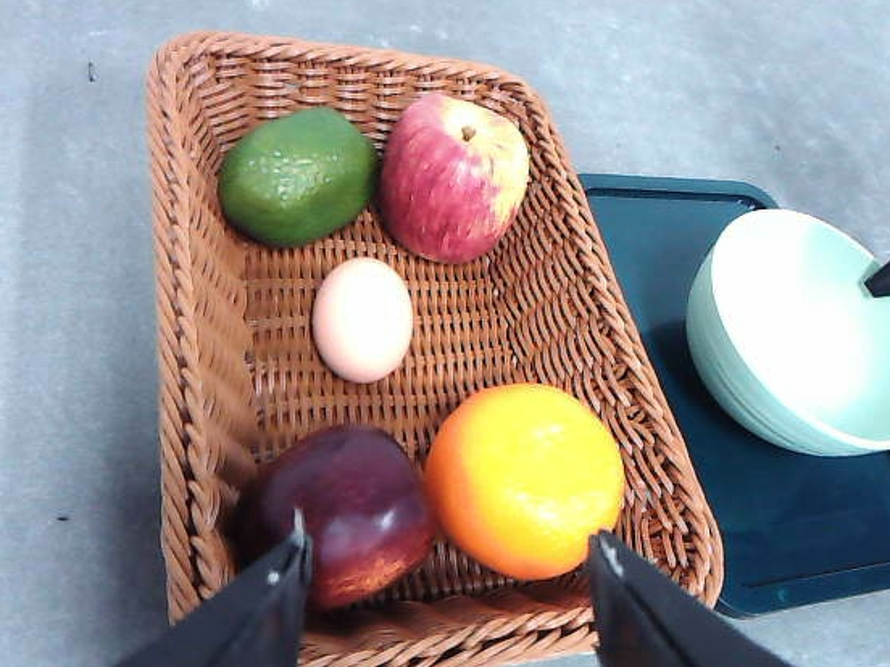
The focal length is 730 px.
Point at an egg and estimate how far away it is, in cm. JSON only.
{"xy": [361, 306], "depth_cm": 31.1}
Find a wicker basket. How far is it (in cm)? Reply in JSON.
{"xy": [534, 311], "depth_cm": 36.5}
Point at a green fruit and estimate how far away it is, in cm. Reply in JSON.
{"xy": [297, 178], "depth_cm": 32.3}
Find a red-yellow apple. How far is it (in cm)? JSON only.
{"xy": [455, 169], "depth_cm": 32.9}
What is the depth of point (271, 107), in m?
0.369
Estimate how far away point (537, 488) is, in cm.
26.5
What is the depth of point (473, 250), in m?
0.359
